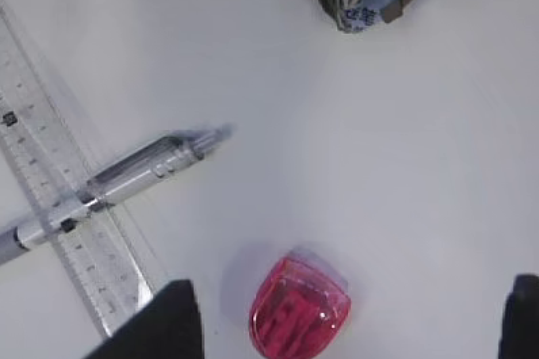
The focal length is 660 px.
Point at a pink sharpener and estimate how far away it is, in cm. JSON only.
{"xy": [299, 325], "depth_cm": 27.9}
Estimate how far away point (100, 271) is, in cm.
29.1
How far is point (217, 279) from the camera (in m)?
0.292
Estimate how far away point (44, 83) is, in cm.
28.0
